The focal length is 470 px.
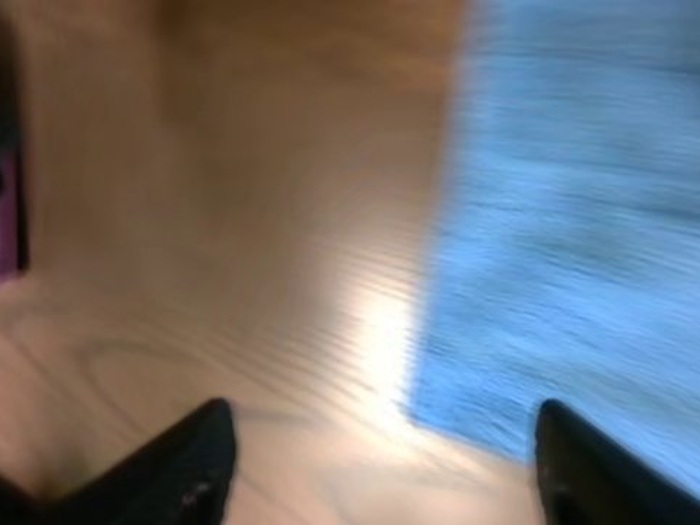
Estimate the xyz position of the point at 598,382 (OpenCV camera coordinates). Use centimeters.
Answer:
(10.7, 5.2, 19.6)

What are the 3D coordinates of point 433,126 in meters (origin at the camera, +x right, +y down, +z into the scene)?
(0.038, -0.061, 0.208)

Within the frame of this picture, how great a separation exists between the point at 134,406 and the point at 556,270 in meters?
0.293

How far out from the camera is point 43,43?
310mm

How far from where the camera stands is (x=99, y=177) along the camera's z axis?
31.0 cm

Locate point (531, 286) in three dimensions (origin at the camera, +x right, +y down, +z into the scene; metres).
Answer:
(0.080, 0.011, 0.202)

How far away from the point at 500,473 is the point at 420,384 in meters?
0.057

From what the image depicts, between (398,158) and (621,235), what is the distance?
0.330 ft

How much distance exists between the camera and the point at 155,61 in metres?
0.273

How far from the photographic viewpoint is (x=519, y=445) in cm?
21.7

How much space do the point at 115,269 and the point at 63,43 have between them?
144 mm

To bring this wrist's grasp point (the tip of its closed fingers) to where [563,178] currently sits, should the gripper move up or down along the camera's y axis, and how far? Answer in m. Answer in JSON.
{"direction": "up", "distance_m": 0.069}

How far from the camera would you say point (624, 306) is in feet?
0.612

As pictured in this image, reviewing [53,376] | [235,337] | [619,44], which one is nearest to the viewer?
[619,44]

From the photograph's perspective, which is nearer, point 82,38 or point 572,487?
point 572,487

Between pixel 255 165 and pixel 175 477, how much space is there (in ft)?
0.668

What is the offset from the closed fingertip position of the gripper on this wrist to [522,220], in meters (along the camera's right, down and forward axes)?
(0.068, -0.052, 0.104)

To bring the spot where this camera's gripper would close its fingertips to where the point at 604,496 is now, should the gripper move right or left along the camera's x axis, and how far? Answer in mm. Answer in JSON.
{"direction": "right", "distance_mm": 30}

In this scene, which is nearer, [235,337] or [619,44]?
[619,44]

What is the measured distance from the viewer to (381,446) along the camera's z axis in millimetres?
252

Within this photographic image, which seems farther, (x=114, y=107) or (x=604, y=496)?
(x=114, y=107)

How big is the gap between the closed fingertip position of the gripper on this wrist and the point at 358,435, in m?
0.174

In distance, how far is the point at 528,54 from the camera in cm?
18.5

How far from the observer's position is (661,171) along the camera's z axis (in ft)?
0.563

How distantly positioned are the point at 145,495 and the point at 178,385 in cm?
27.1

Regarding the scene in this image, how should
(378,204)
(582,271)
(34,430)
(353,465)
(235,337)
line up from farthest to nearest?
(34,430) > (235,337) > (353,465) > (378,204) > (582,271)

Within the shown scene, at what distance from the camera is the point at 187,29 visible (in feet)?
0.849
